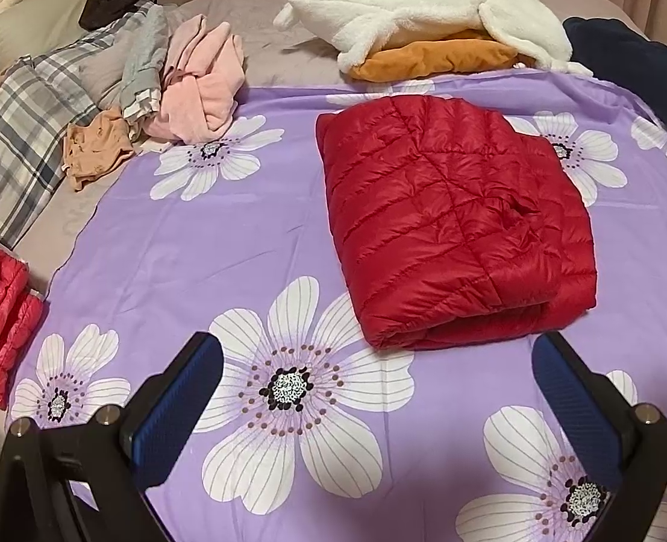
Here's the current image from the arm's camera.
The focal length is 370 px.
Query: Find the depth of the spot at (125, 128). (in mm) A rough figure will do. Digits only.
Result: 711
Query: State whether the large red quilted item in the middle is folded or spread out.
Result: The large red quilted item is folded.
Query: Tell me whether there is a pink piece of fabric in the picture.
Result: Yes, there is a pink piece of fabric near the top left.
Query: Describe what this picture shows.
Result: A two-fingered gripper is held over a bed with a flower-patterned sheet, a red quilted item, and various clothes and soft fabrics around the edges.
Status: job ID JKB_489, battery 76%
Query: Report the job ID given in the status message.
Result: JKB_489
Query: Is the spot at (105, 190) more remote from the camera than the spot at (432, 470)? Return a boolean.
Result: True
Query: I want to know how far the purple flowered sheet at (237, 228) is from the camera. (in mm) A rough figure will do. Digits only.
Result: 503
